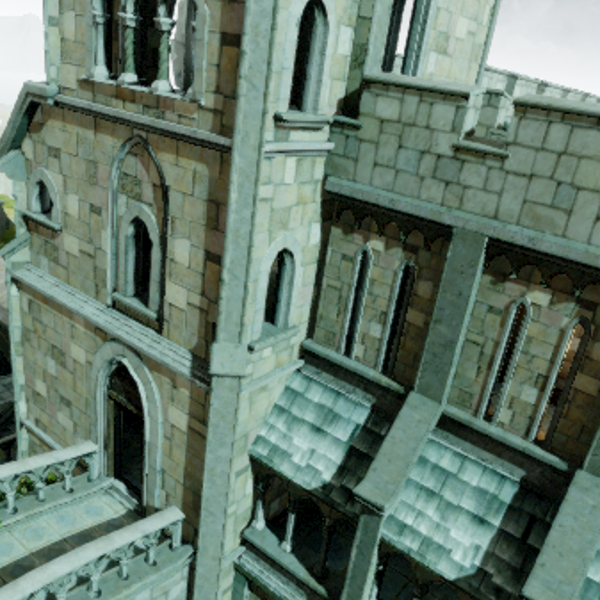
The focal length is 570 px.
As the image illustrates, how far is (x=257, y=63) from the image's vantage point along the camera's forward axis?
895 cm

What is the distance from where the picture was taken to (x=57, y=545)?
40.1ft

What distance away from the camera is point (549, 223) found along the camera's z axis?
8981 millimetres

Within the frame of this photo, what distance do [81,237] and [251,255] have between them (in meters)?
5.12

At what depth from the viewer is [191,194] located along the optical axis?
1054 centimetres

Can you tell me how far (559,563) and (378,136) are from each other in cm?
786

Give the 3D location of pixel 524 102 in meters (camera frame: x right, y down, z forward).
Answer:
(3.45, -3.03, 8.80)

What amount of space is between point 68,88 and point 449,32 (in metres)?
8.69

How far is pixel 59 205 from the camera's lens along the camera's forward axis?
1333 centimetres

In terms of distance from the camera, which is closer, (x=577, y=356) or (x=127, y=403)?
(x=577, y=356)

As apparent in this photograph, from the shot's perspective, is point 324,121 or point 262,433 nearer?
point 324,121

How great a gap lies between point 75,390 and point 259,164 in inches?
327

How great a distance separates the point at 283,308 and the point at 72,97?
627 centimetres

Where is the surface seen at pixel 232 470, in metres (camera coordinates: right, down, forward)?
(-1.37, 3.48, 11.50)

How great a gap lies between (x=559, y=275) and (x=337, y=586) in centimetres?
813

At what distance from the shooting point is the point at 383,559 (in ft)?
37.4

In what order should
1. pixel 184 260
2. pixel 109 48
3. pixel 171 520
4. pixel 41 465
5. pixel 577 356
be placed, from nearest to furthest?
pixel 577 356 → pixel 184 260 → pixel 171 520 → pixel 41 465 → pixel 109 48

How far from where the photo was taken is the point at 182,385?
1160 centimetres

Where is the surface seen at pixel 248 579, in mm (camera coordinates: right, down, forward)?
(-1270, 6910, 13888)

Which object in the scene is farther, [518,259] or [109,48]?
[109,48]

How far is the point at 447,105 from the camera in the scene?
9.59 meters

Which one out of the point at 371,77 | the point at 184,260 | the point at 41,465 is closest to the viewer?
the point at 371,77

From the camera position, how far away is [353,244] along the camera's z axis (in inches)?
456
